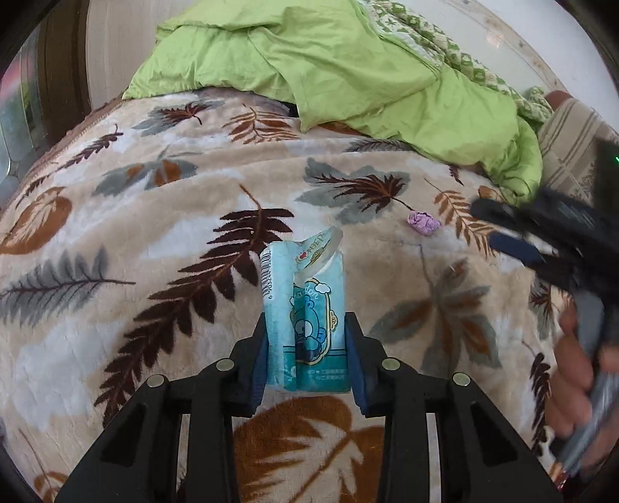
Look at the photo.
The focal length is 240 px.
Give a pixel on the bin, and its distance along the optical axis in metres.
I don't see any bin in this image.

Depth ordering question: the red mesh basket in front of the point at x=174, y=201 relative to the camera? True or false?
I can't spot any red mesh basket.

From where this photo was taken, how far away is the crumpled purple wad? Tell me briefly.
Maybe 0.238 m.

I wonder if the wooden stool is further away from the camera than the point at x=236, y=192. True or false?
I can't answer that: there isn't a wooden stool in the photo.

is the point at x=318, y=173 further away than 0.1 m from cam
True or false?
True.

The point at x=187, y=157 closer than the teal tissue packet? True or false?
False.

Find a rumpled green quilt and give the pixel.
x=348, y=70

